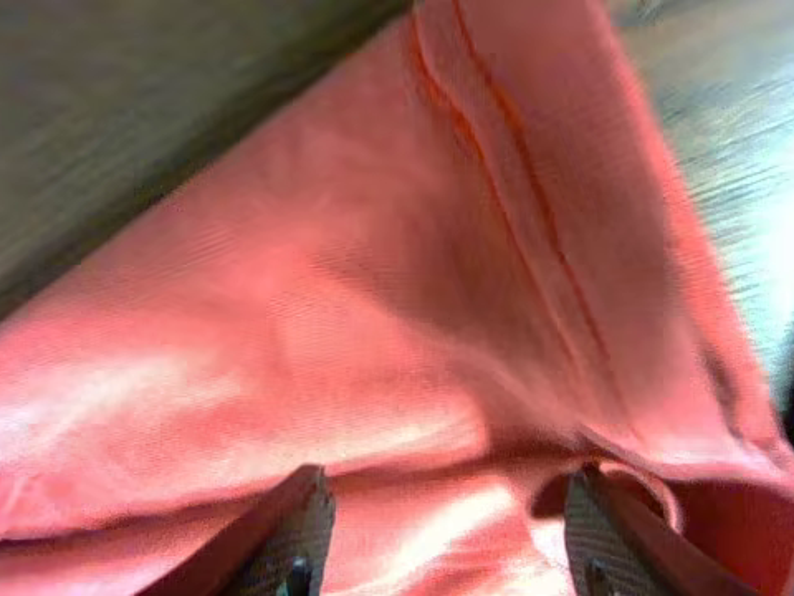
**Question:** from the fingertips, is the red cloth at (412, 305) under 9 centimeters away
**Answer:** yes

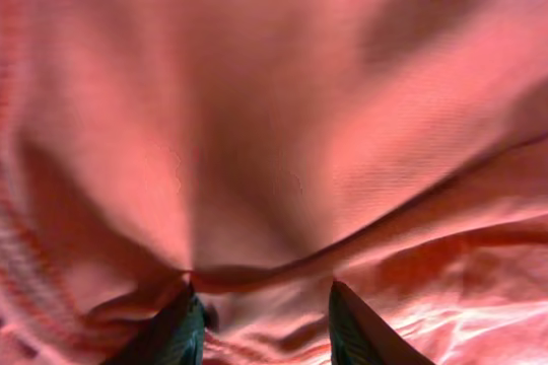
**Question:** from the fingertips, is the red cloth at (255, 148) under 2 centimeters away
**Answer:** no

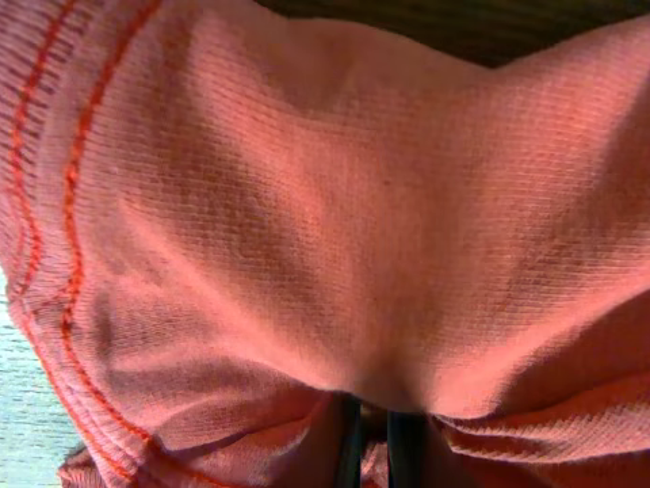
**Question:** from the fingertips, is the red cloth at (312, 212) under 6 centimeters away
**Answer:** yes

